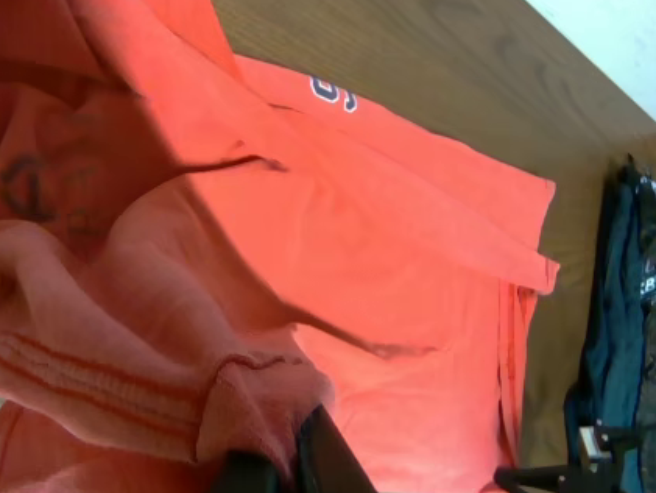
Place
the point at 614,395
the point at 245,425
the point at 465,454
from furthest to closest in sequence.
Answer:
1. the point at 614,395
2. the point at 465,454
3. the point at 245,425

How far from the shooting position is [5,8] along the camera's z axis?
0.253 meters

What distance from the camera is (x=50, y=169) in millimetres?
270

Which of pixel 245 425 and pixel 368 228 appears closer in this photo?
pixel 245 425

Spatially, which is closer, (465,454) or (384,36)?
(384,36)

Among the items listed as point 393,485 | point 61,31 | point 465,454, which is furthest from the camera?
point 465,454

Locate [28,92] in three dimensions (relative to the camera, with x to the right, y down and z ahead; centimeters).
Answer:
(-16.5, -8.5, 26.5)

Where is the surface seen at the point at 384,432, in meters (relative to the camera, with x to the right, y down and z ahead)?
(0.049, 0.165, 0.452)

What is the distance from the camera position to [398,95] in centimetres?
49.0

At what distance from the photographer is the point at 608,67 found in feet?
2.648

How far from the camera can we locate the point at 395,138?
466 mm

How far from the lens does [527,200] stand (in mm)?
610

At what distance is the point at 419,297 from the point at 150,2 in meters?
0.341

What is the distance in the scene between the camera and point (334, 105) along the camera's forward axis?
0.416m

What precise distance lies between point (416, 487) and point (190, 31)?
42.8 cm

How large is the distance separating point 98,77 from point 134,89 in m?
0.021

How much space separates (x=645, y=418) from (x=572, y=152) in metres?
0.397

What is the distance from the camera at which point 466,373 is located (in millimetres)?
537

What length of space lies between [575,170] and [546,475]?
1.362 ft

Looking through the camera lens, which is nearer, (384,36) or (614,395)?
(384,36)

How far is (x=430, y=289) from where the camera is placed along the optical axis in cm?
50.8

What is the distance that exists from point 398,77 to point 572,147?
364 mm

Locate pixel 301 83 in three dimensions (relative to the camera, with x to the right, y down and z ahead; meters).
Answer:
(-0.021, -0.127, 0.393)
